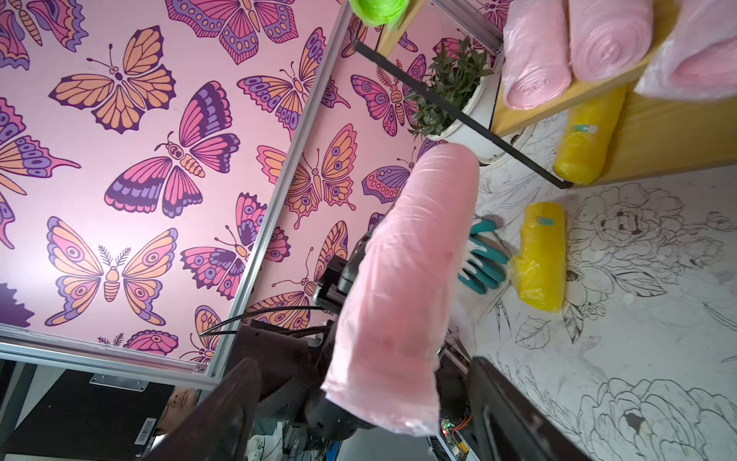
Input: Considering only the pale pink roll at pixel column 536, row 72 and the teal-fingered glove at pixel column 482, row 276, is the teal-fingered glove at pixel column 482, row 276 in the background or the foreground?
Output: the background
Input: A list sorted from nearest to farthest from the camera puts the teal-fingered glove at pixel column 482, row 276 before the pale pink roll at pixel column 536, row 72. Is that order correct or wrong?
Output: wrong
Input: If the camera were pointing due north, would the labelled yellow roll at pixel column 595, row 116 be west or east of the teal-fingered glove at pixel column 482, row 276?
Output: east
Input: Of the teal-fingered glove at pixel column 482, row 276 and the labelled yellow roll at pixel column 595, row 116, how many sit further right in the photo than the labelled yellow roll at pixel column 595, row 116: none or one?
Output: none
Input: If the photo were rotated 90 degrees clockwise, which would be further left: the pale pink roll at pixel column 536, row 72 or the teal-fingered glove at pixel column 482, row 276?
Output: the teal-fingered glove
